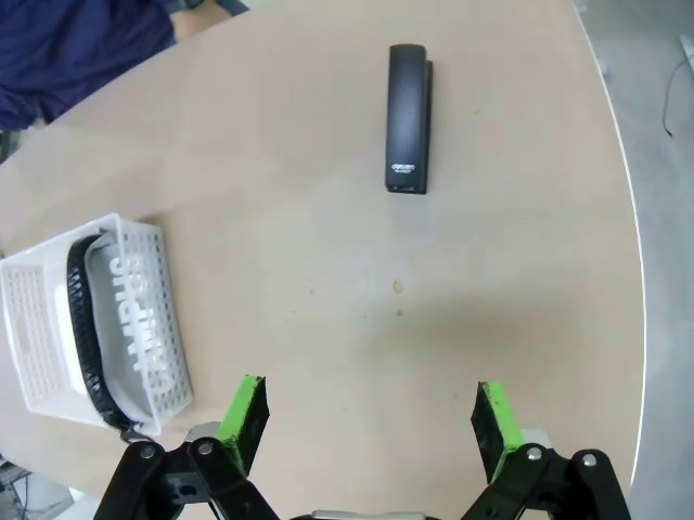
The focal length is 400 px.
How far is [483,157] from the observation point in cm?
29.5

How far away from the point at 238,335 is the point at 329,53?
290 millimetres

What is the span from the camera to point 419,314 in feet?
1.061

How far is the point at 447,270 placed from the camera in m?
0.312

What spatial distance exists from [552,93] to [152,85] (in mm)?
443

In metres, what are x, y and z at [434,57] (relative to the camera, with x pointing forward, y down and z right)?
(0.301, -0.186, 0.081)

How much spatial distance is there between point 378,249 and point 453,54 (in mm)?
183

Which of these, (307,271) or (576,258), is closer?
(576,258)

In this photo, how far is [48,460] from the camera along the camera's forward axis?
57.6 centimetres

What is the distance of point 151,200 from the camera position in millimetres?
424

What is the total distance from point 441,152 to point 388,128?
51 millimetres

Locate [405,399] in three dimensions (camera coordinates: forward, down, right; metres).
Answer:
(0.334, 0.112, 0.057)

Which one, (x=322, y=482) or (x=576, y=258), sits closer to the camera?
(x=576, y=258)

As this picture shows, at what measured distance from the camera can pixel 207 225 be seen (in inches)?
15.47

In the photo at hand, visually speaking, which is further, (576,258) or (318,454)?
(318,454)

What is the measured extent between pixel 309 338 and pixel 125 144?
0.345m

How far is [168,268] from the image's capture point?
413 millimetres

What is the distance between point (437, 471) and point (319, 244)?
239mm

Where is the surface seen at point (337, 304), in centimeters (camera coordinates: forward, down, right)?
(34.7, 2.8, -0.2)

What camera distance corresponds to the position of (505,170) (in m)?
0.289

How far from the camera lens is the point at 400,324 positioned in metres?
0.329
